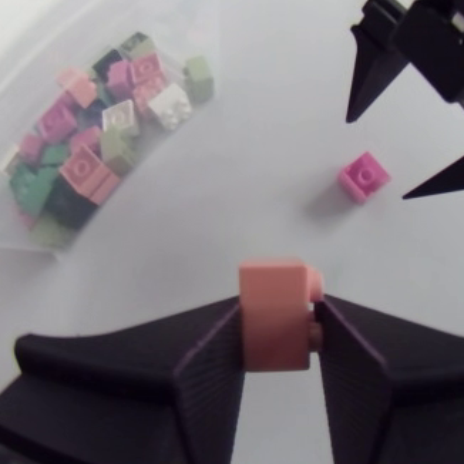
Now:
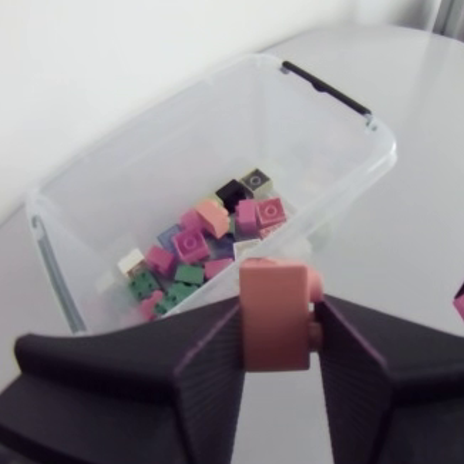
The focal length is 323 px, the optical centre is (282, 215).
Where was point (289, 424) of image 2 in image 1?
hidden
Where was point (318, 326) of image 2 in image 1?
on the gripper
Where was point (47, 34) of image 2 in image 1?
out of view
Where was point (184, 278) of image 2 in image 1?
[51, 160]
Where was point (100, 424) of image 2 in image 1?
on the gripper
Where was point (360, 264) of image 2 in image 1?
[259, 113]
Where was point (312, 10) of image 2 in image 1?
out of view
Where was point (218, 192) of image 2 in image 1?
[91, 63]
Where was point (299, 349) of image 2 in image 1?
on the gripper
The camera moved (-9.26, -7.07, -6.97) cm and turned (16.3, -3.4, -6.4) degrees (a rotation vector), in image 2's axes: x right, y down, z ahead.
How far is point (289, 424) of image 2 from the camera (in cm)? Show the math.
Match in image 1: hidden, so can't triangulate
Depth by eye: about 28.4 cm
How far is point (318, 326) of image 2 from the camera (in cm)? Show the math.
Match in image 1: it moves with the camera, so can't triangulate
Depth by eye: about 8.7 cm
